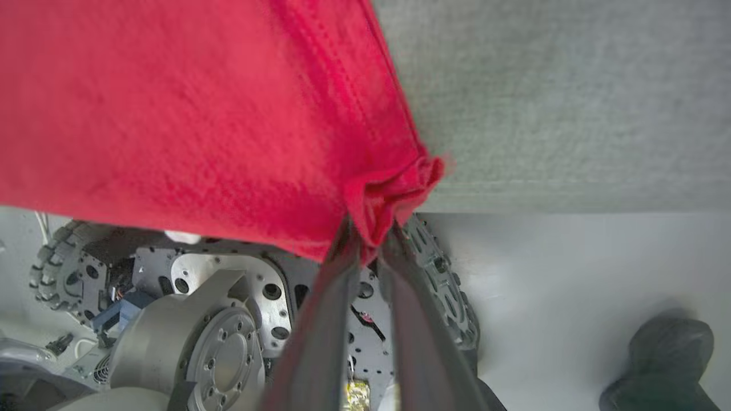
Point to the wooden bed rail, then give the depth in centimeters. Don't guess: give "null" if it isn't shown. null
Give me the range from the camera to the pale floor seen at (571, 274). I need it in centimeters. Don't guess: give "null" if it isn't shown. Looks like 17.7 cm.
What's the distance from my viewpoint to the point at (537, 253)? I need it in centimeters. Roughly 17.7 cm from the viewpoint.
